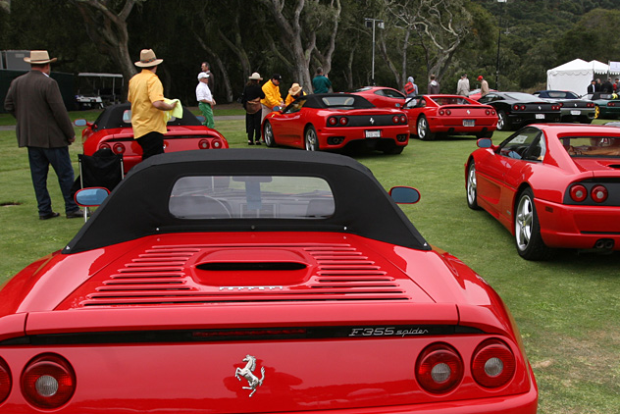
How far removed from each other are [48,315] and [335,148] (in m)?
12.9

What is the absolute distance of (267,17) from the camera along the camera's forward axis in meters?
47.0

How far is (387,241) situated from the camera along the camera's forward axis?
303 centimetres

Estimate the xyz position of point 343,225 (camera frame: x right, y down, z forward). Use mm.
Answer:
(147, 79, 3130)

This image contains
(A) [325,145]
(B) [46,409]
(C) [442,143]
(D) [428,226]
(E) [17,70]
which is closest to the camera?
(B) [46,409]

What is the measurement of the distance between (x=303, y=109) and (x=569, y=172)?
934 cm

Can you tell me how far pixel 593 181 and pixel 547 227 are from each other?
53 centimetres

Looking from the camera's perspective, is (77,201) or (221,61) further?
(221,61)

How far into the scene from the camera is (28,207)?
9.56m

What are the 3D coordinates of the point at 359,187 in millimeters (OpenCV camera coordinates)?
(215, -81, 3135)

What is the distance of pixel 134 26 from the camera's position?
143ft

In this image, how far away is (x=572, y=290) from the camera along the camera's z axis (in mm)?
5497

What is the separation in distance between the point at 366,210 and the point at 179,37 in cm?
4589

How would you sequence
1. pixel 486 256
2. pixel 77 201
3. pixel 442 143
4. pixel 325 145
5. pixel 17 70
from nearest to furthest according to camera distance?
pixel 77 201
pixel 486 256
pixel 325 145
pixel 442 143
pixel 17 70

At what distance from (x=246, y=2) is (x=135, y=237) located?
145ft

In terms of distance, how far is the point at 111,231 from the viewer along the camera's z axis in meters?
3.05

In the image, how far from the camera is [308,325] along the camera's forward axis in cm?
210

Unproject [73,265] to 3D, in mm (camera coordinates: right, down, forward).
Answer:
(-860, 217, 2751)

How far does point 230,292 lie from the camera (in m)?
2.30

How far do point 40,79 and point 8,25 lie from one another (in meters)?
38.9

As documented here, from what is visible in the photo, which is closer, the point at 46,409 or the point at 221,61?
the point at 46,409

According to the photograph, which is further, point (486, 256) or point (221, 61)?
point (221, 61)

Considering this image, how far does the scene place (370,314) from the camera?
7.08ft
